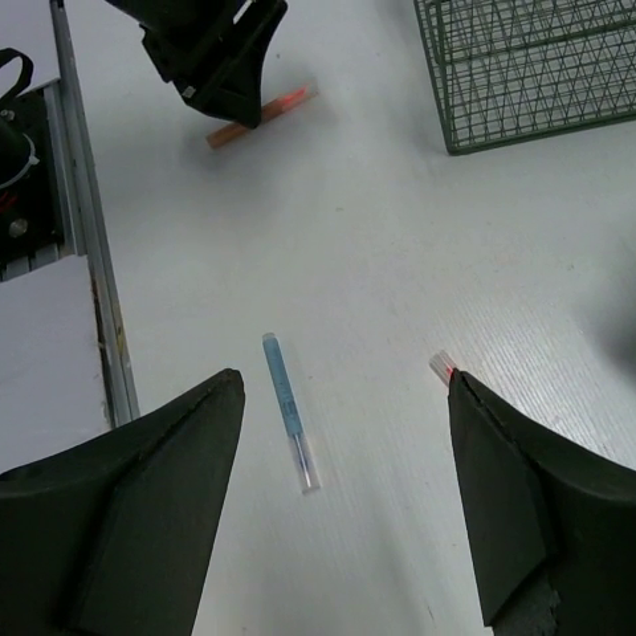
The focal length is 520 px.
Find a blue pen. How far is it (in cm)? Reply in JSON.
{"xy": [270, 343], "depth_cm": 39.4}
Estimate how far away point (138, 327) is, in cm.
42.5
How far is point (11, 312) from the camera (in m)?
0.452
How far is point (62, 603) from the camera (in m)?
0.067
